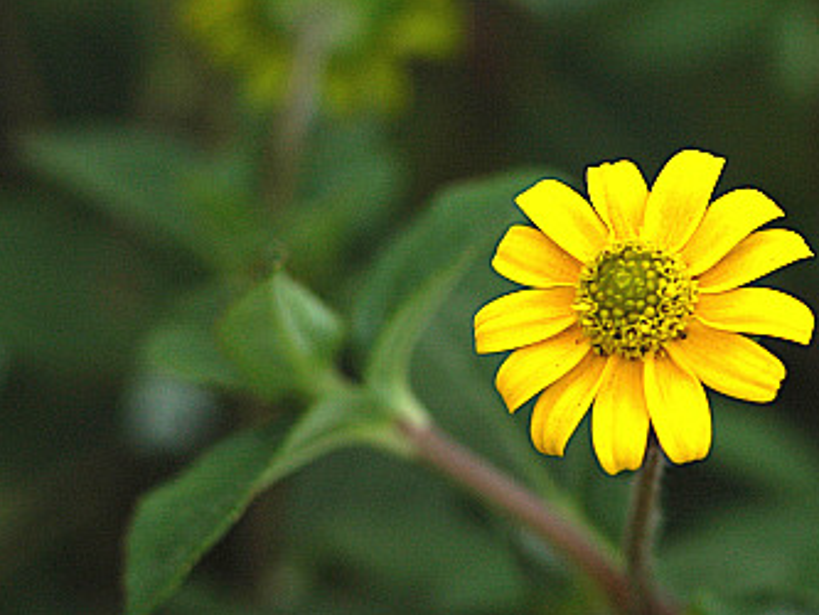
What is the distance between the pointed leaf at pixel (229, 493) and the flower stem at pixel (603, 576), measured point to point?
Answer:
2.5 centimeters
Quick one: depth of the flower stem at pixel (603, 576)?
Answer:
14.2 centimeters
